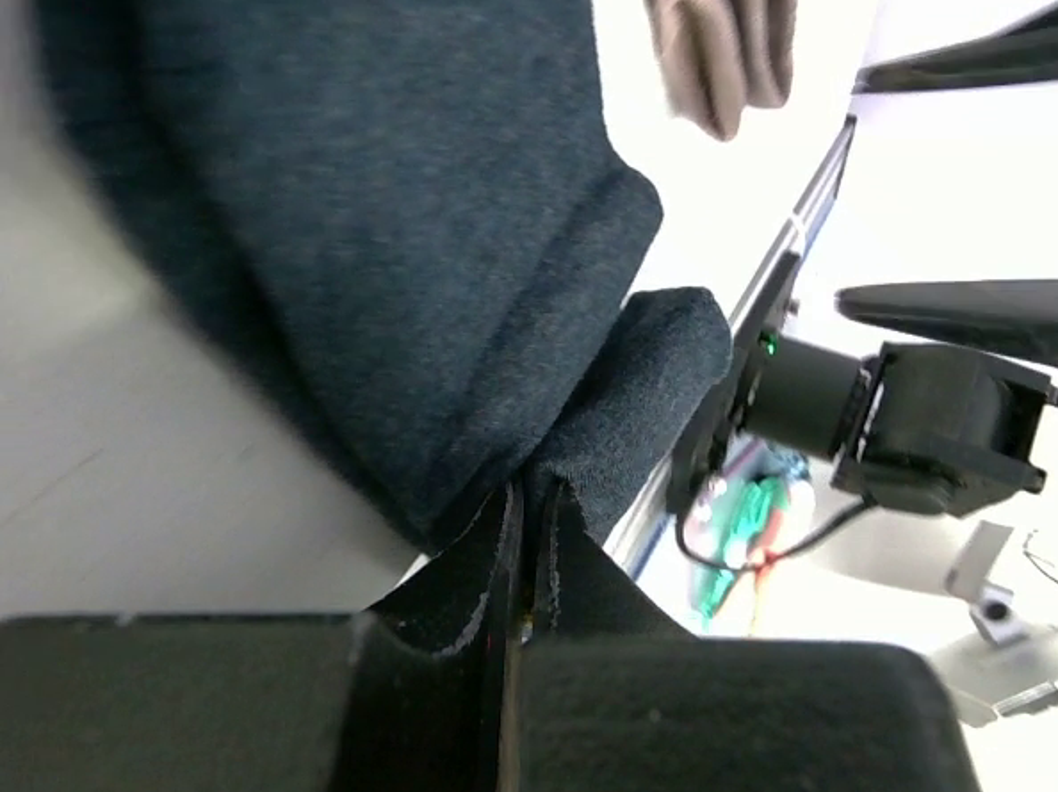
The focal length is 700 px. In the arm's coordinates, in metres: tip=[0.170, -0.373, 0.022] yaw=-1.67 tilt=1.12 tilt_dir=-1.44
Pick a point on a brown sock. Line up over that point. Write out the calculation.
Brown sock: at (722, 31)
Going straight down, the gripper lands at: (539, 493)
Error right in the image ≈ 0.081 m
Error up in the image ≈ 0.076 m
Image right, in the arm's axes = (cos(yaw), sin(yaw)) = (cos(-1.67), sin(-1.67)) = (-0.099, -0.995)
Image up, in the arm's axes = (-sin(yaw), cos(yaw)) = (0.995, -0.099)
Move = error right × image right + error up × image up = 0.081 × (-0.099, -0.995) + 0.076 × (0.995, -0.099) = (0.068, -0.088) m
New position = tip + move = (0.170, -0.373) + (0.068, -0.088) = (0.238, -0.461) m
Distance to move = √(0.068² + (-0.088)²) = 0.111 m
Lined up to begin with (within 0.02 m)? 0.111 ≥ 0.02, so no
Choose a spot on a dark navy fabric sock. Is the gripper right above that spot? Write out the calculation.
Dark navy fabric sock: at (366, 173)
Going straight down, the gripper lands at: (539, 493)
Error right in the image ≈ -0.028 m
Error up in the image ≈ 0.077 m
Image right, in the arm's axes = (cos(yaw), sin(yaw)) = (cos(-1.67), sin(-1.67)) = (-0.099, -0.995)
Image up, in the arm's axes = (-sin(yaw), cos(yaw)) = (0.995, -0.099)
Move = error right × image right + error up × image up = -0.028 × (-0.099, -0.995) + 0.077 × (0.995, -0.099) = (0.079, 0.020) m
New position = tip + move = (0.170, -0.373) + (0.079, 0.020) = (0.249, -0.353) m
Distance to move = √(0.079² + 0.020²) = 0.081 m
Lined up (within 0.02 m)? 0.081 ≥ 0.02, so no
